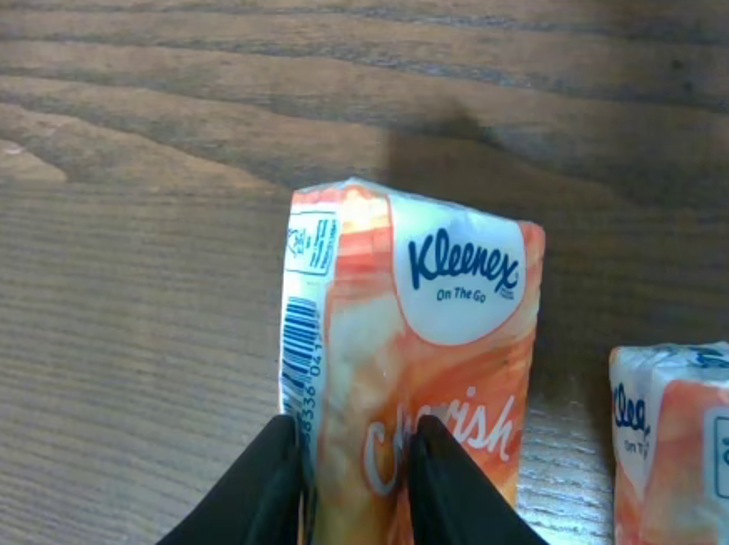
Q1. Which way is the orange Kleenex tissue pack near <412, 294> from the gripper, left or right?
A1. right

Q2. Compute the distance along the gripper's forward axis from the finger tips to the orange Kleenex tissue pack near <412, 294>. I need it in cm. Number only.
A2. 0.8

